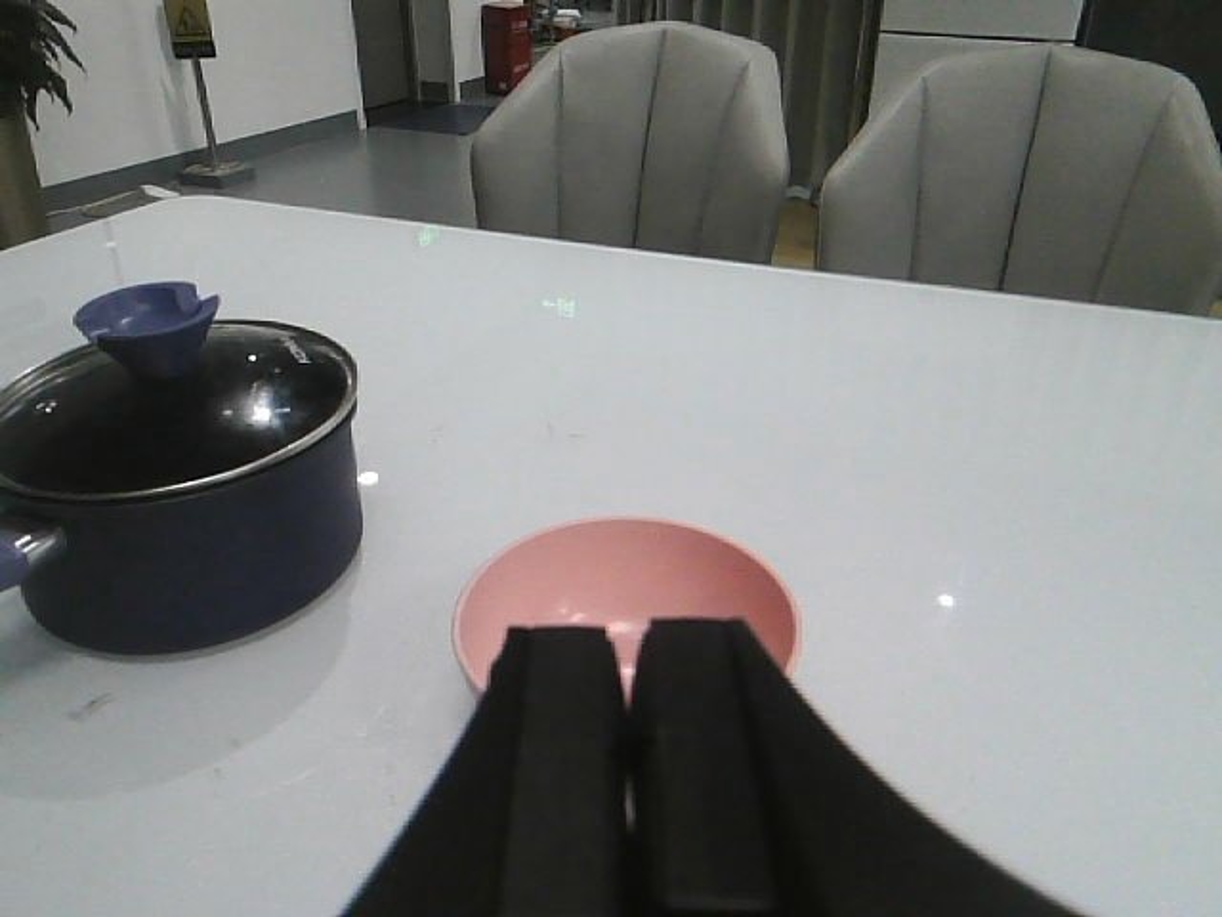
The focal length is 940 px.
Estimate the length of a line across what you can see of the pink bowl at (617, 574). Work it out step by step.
Physical size ≈ 13.5 cm
Edges: (459, 604), (795, 604)
Size in the image = 795 - 459 = 336 px
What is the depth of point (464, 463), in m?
0.585
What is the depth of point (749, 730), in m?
0.097
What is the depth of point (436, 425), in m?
0.631
